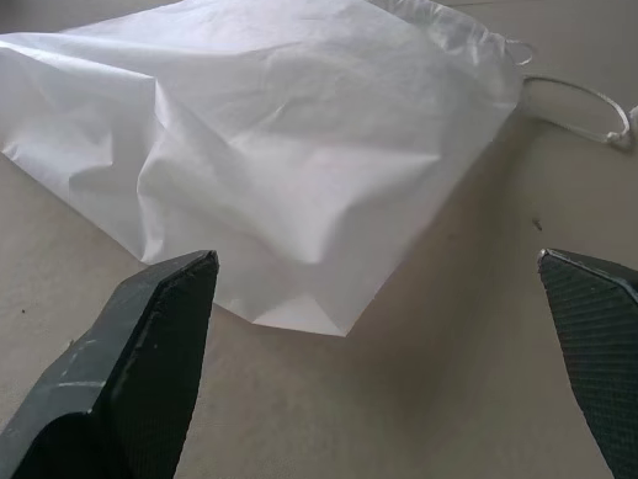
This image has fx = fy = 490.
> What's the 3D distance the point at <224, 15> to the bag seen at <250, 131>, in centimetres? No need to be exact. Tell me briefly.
Approximately 8 centimeters.
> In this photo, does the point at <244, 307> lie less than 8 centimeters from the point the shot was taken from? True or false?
false
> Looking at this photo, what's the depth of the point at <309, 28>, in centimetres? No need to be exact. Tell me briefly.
Roughly 19 centimeters from the viewpoint.
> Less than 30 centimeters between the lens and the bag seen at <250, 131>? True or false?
true
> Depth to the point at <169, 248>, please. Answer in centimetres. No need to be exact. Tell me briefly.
About 15 centimeters from the camera.
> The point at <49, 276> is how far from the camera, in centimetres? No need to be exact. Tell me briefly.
14 centimeters from the camera.
